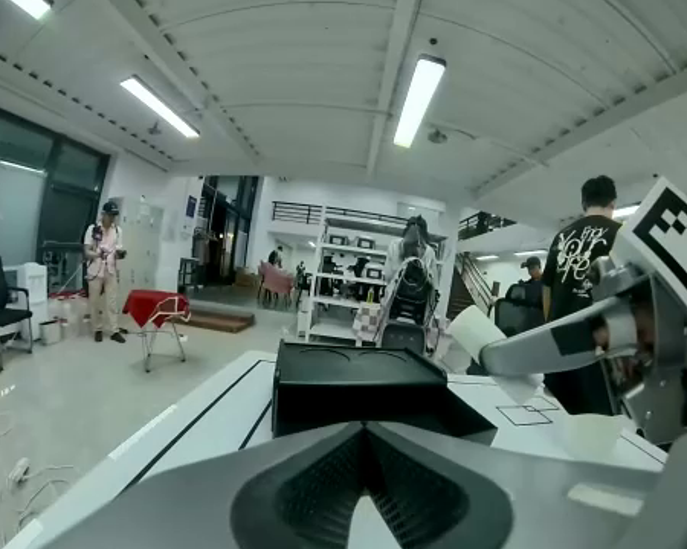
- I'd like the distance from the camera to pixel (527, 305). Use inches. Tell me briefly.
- Measured from the camera, pixel (527, 305) is 59.9 in away.
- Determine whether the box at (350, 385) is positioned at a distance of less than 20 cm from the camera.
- No.
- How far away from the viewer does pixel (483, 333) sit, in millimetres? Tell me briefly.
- Pixel (483, 333) sits 149 mm from the camera.
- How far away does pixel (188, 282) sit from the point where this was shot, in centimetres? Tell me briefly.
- From where the picture was taken, pixel (188, 282) is about 460.5 cm away.
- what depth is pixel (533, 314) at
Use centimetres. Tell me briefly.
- In this image, the depth of pixel (533, 314) is roughly 145.2 cm.
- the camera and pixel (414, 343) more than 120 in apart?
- No.
